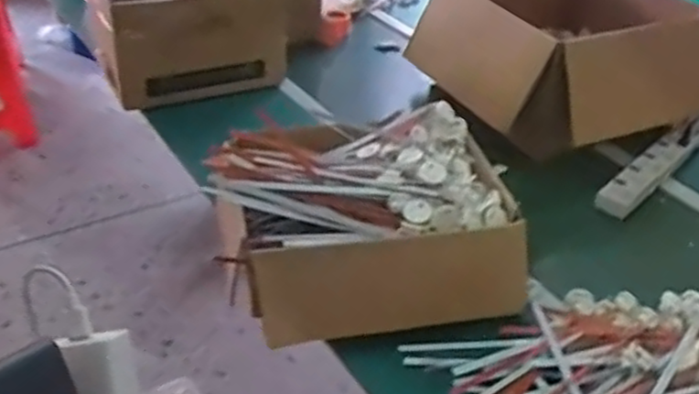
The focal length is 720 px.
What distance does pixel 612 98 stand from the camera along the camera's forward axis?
1415 mm

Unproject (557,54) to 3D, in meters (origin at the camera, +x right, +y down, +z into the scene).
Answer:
(0.371, -0.253, 1.286)

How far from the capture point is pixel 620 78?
1396 millimetres

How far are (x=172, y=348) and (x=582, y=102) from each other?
1.093 metres

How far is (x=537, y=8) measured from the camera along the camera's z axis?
169.3 cm

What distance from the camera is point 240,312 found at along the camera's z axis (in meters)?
1.887

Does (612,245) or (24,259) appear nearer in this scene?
(612,245)

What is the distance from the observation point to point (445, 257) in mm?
974

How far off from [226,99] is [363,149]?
0.503 metres

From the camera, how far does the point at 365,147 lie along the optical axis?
1.116 m

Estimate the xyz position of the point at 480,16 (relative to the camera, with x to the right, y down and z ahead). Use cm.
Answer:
(25.2, -34.7, 138.7)

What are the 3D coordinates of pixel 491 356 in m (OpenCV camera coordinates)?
(0.181, 0.204, 0.921)

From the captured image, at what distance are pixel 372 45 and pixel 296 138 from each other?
2.729 feet

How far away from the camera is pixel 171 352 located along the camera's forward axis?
173.9 cm

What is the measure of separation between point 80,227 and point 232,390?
663 millimetres

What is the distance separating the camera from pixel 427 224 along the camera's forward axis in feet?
3.224

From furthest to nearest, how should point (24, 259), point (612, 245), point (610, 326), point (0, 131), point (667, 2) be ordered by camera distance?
point (0, 131)
point (24, 259)
point (667, 2)
point (612, 245)
point (610, 326)

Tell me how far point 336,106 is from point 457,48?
55.0 cm

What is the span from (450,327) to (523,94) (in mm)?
535

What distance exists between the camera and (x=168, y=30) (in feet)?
4.273

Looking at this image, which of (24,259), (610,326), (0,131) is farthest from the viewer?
(0,131)

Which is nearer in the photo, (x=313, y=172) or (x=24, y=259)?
(x=313, y=172)
